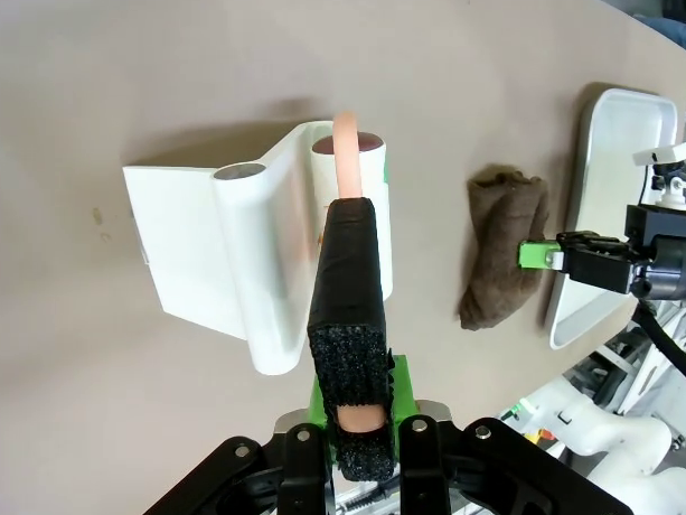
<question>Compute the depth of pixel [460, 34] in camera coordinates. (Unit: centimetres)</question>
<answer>27.3</answer>
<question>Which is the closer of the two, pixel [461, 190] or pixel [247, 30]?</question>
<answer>pixel [247, 30]</answer>
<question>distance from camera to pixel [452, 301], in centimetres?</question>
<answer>39.9</answer>
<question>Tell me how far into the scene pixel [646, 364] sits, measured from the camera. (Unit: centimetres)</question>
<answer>159.5</answer>
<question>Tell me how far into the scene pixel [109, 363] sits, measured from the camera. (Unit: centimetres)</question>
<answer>25.6</answer>
